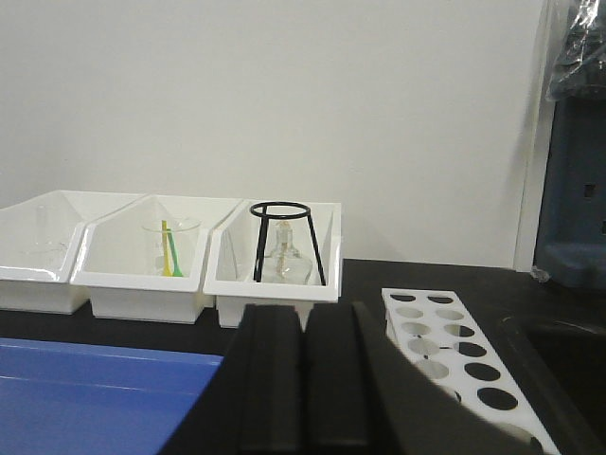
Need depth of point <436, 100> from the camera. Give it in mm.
It's 734 mm away.
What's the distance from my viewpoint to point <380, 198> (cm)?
Point <380, 198> sits about 78.1 cm away.
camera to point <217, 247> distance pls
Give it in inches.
Estimated at 21.8 in.
